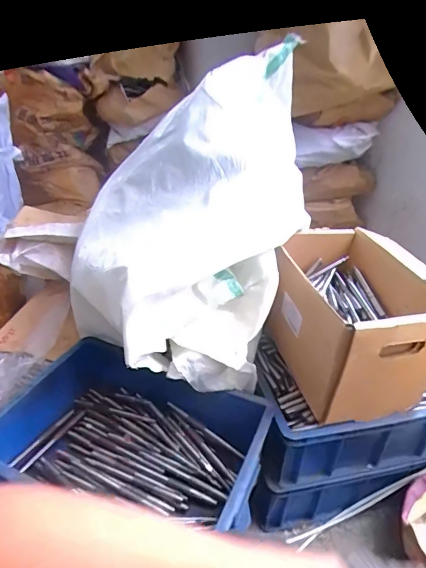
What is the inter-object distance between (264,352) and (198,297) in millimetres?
252

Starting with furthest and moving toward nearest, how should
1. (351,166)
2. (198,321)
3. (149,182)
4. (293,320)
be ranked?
(351,166)
(149,182)
(293,320)
(198,321)

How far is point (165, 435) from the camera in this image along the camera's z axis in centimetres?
72.4

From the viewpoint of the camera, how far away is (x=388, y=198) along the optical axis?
4.393ft

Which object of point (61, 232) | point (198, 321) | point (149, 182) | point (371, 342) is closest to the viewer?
point (371, 342)

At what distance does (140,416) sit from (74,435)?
0.140 meters

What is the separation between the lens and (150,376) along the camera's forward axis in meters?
0.804

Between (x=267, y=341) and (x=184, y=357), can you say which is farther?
(x=267, y=341)

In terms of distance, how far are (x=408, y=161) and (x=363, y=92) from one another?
259 millimetres

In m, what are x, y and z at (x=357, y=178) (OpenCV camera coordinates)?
(0.492, -0.359, 1.382)

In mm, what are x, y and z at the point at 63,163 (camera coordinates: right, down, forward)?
(-631, -510, 1718)

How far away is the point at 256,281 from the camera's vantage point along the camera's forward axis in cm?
65.2

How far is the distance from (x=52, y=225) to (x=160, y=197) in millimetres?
313

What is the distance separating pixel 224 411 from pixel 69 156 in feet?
4.416

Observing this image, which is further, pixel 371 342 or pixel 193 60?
pixel 193 60

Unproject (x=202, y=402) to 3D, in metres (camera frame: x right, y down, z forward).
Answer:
(-0.021, 0.245, 0.840)

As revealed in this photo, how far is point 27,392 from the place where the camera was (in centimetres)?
69.0

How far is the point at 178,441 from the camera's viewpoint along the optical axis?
71.7 centimetres

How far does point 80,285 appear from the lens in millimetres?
723

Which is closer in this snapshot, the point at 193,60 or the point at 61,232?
the point at 61,232

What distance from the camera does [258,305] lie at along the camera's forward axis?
63.1cm

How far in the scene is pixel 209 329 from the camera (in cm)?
63.8

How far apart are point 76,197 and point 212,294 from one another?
1.144 meters
